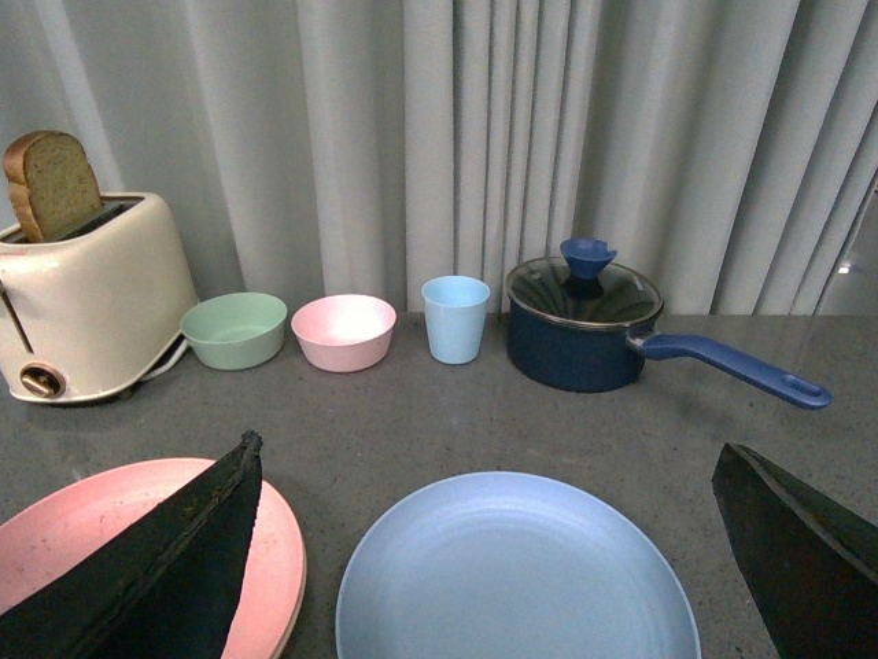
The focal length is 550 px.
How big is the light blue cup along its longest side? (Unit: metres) Roughly 0.10 m.
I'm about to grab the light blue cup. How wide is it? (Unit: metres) Roughly 0.06 m.
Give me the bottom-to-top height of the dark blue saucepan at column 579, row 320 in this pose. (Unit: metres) Roughly 0.13 m.
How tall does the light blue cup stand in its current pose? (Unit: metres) Roughly 0.08 m.
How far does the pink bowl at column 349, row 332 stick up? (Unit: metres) Roughly 0.04 m.
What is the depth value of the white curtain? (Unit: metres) Roughly 0.64 m.
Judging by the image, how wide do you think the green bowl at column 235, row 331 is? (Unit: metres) Roughly 0.11 m.
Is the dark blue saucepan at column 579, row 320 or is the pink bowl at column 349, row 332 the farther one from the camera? The pink bowl.
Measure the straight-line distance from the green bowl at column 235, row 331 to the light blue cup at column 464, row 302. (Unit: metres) Roughly 0.28 m.
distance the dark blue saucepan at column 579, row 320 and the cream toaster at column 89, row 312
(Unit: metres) Roughly 0.46 m.
